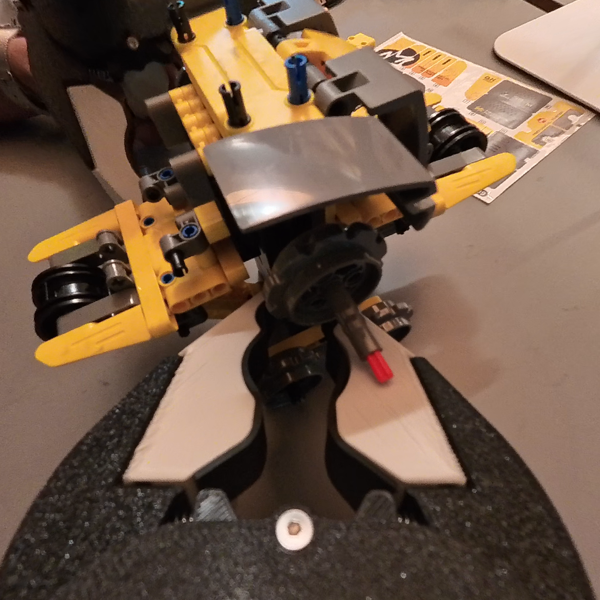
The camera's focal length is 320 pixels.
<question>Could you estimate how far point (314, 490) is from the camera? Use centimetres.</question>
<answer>14.2 cm</answer>
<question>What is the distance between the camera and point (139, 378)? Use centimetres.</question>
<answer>18.0 cm</answer>
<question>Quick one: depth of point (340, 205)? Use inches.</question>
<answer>3.7 in</answer>
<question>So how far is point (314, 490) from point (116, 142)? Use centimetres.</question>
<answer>21.3 cm</answer>
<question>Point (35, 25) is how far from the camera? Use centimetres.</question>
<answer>17.5 cm</answer>
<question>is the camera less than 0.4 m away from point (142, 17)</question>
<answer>Yep</answer>
